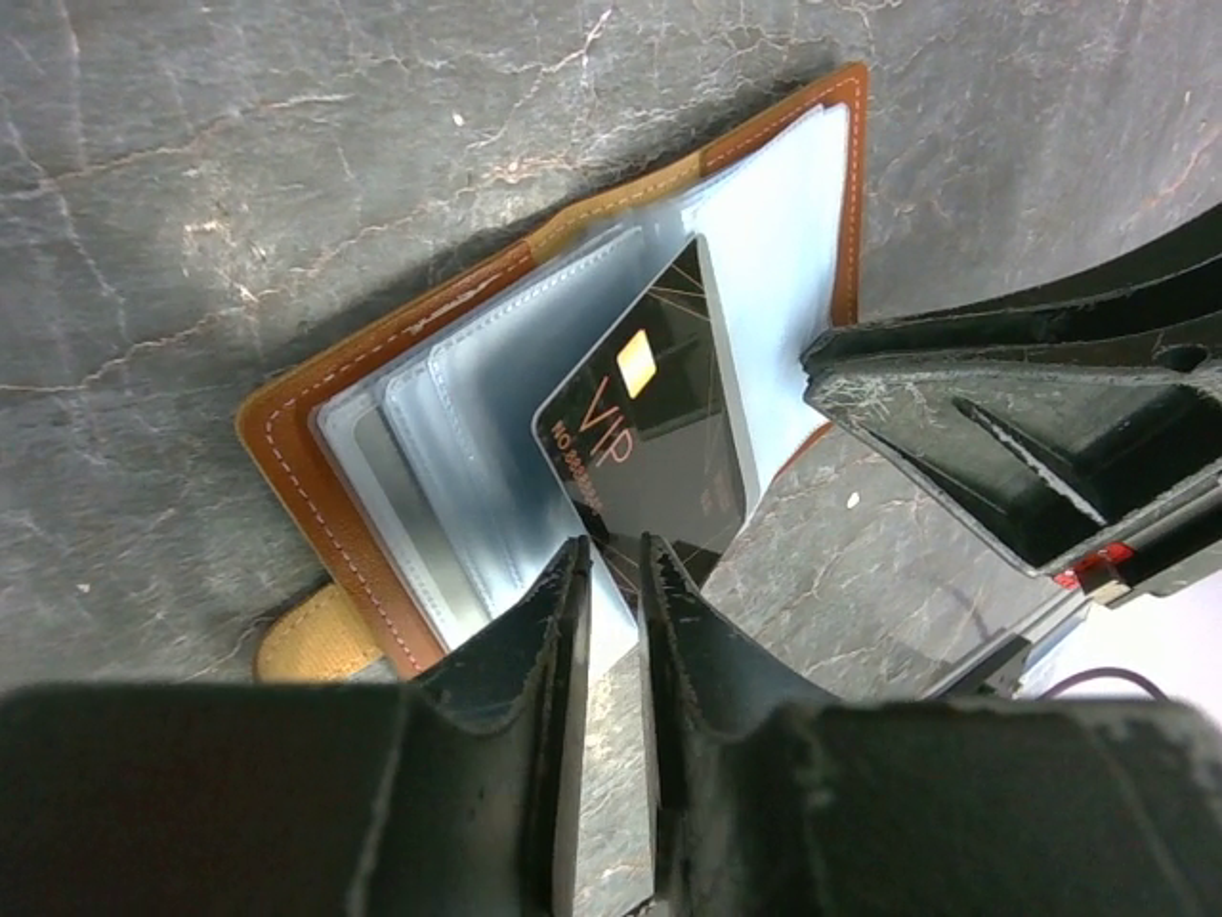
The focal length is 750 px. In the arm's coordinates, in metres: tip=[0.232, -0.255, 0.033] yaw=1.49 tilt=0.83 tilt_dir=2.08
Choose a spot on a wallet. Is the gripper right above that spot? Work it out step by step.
Wallet: pixel (396, 447)
Going straight down, the gripper lands at: (566, 531)
Error right in the image ≈ -0.034 m
Error up in the image ≈ 0.029 m
Image right, in the arm's axes = (cos(yaw), sin(yaw)) = (cos(1.49), sin(1.49)) = (0.081, 0.997)
Image up, in the arm's axes = (-sin(yaw), cos(yaw)) = (-0.997, 0.081)
Move = error right × image right + error up × image up = -0.034 × (0.081, 0.997) + 0.029 × (-0.997, 0.081) = (-0.032, -0.032) m
Target = tip + move = (0.232, -0.255) + (-0.032, -0.032) = (0.200, -0.287) m
Length of the move = √((-0.032)² + (-0.032)²) = 0.045 m
Lined up (within 0.02 m)? 0.045 ≥ 0.02, so no
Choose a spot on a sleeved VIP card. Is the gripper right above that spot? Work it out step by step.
Sleeved VIP card: pixel (634, 438)
Going straight down, the gripper lands at: (566, 531)
Error right in the image ≈ 0.010 m
Error up in the image ≈ 0.022 m
Image right, in the arm's axes = (cos(yaw), sin(yaw)) = (cos(1.49), sin(1.49)) = (0.081, 0.997)
Image up, in the arm's axes = (-sin(yaw), cos(yaw)) = (-0.997, 0.081)
Move = error right × image right + error up × image up = 0.010 × (0.081, 0.997) + 0.022 × (-0.997, 0.081) = (-0.021, 0.012) m
Target = tip + move = (0.232, -0.255) + (-0.021, 0.012) = (0.211, -0.243) m
Length of the move = √((-0.021)² + 0.012²) = 0.024 m
Lined up (within 0.02 m)? 0.024 ≥ 0.02, so no
